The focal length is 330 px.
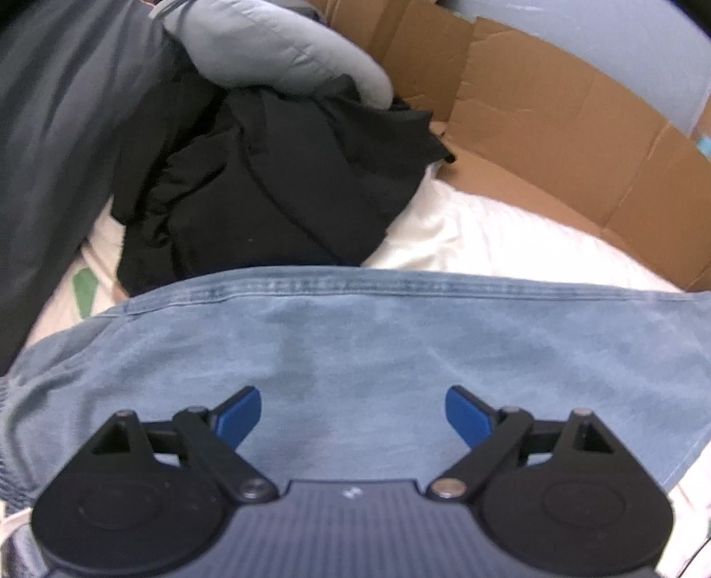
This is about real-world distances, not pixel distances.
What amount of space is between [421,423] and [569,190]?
0.47 metres

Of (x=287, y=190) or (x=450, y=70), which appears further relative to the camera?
(x=450, y=70)

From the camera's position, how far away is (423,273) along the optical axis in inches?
10.05

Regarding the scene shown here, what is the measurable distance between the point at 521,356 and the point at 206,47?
1.180 feet

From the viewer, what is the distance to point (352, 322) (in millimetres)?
227

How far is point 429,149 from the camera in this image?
250 millimetres

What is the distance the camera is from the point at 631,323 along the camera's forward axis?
0.856 ft

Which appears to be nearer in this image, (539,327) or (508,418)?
(508,418)

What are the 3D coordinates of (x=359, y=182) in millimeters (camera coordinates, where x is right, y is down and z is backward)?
(3, -96, -236)

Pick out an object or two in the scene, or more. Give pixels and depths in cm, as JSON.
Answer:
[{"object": "white bedsheet", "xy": [502, 235], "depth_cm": 29.3}, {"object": "grey garment", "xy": [276, 48], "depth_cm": 19.3}]

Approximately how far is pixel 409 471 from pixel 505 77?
499mm

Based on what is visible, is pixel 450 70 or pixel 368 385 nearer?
pixel 368 385

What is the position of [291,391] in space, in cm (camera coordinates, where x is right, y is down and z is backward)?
(-4.0, 5.1, -19.7)

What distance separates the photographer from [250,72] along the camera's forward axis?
0.687ft

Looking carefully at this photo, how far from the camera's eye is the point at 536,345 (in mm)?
235

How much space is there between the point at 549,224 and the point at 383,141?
0.22m

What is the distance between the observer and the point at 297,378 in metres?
0.20

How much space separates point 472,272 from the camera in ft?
0.87
